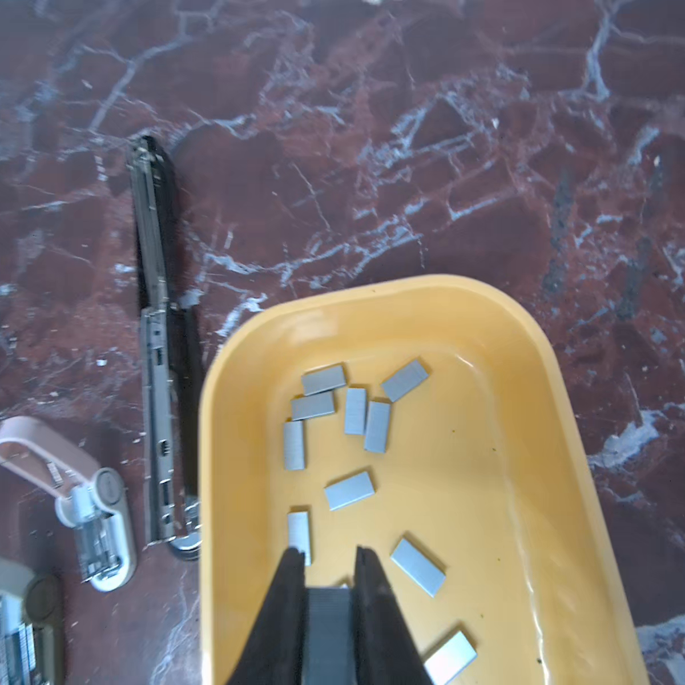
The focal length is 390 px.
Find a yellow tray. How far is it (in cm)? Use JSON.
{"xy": [481, 476], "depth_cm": 21.5}
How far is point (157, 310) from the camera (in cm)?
26.1
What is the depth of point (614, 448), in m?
0.210
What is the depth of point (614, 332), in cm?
22.5
